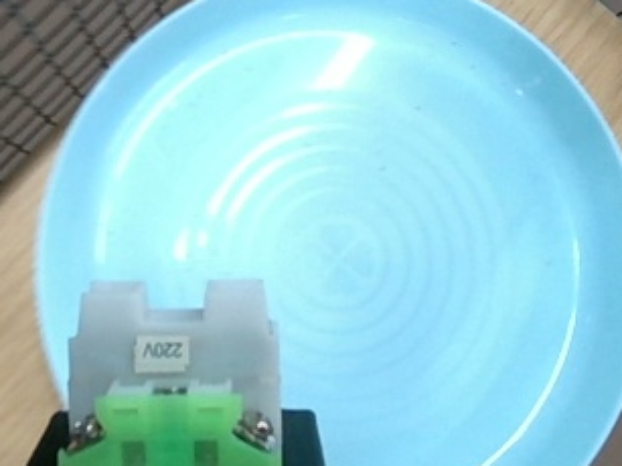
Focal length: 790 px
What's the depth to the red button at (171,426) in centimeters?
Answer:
13.3cm
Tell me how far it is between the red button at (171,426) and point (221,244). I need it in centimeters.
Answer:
12.5cm
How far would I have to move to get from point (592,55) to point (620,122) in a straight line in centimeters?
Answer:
2.5cm
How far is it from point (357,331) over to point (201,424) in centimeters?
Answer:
13.0cm
